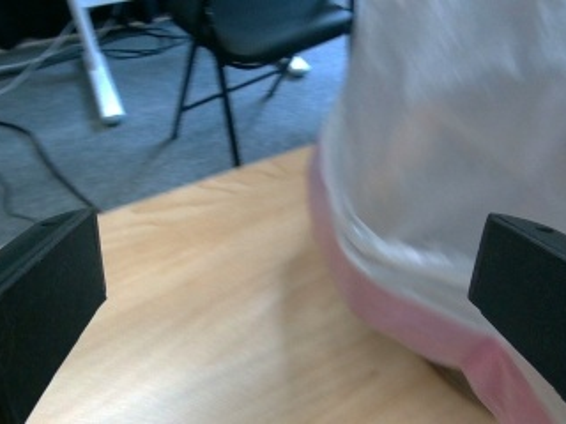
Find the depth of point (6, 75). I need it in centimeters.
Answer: Approximately 146.0 centimeters.
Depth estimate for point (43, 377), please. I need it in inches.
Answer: Approximately 2.6 inches.
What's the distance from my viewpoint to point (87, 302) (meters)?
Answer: Approximately 0.080 meters.
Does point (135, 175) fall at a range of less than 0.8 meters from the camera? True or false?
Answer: False.
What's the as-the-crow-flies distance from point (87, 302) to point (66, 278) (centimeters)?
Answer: Approximately 1.0 centimeters.
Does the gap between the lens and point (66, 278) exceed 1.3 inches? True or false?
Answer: True.
